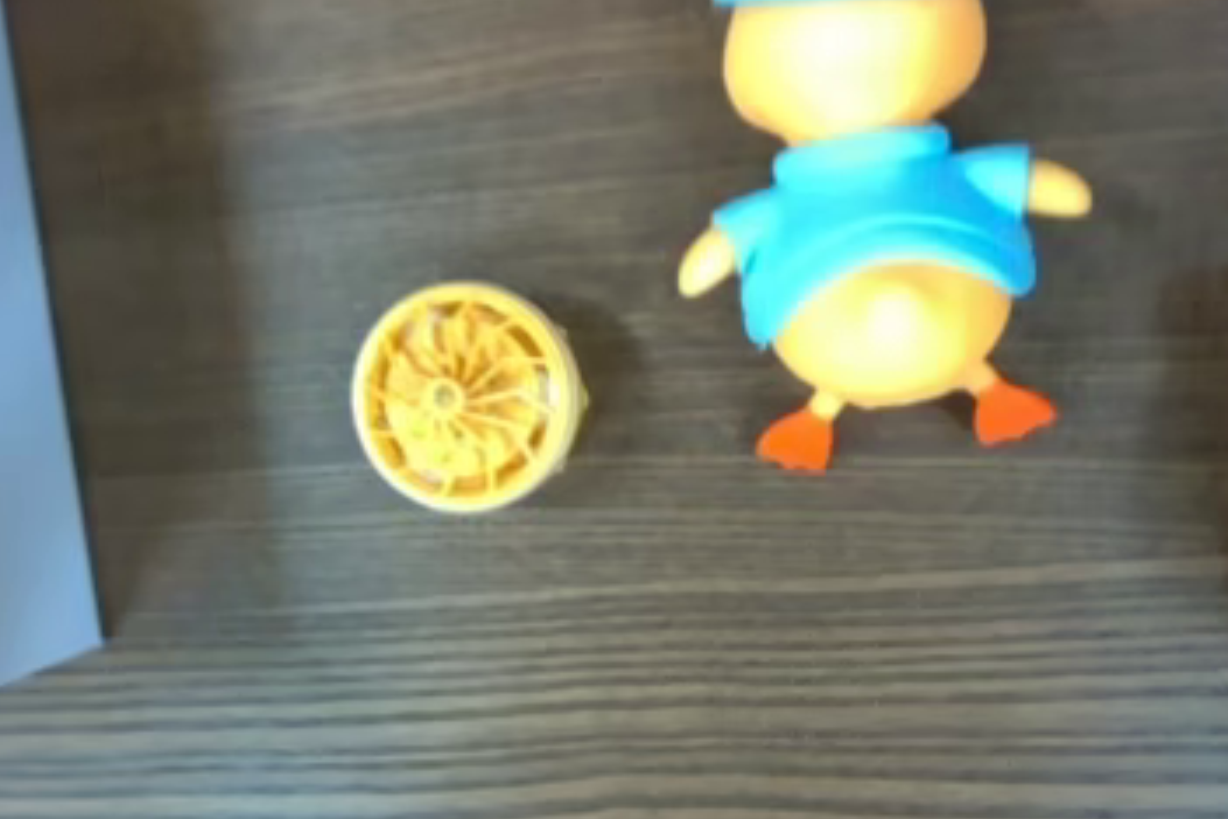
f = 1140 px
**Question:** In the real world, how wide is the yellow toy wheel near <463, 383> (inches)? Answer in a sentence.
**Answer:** In reality, the yellow toy wheel near <463, 383> is 2.0 inches wide.

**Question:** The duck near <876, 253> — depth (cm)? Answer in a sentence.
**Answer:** The duck near <876, 253> sits 20.8 centimeters from the camera.

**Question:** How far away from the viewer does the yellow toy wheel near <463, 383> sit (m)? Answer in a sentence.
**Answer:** Relative to the camera, the yellow toy wheel near <463, 383> sits at a depth of 0.253 meters.

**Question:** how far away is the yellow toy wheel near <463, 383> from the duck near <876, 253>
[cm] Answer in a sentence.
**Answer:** Measured in 3D, the distance from the duck near <876, 253> to the yellow toy wheel near <463, 383> is 9.3 centimeters.

